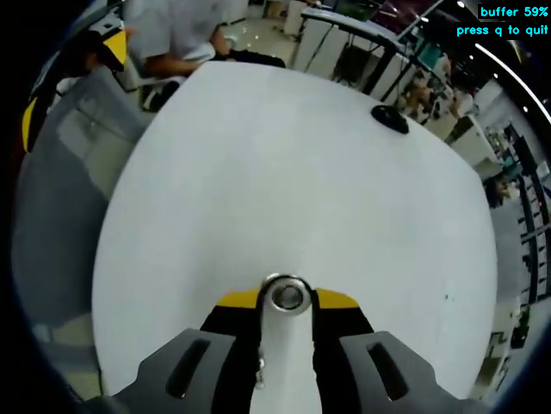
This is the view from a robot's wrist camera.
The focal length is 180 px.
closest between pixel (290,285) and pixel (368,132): pixel (290,285)
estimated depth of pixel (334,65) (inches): 56.9
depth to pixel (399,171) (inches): 11.2
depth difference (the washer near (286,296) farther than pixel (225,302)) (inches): 1.7
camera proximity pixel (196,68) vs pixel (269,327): pixel (269,327)
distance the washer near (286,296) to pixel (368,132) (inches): 12.9
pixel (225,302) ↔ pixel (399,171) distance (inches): 13.5
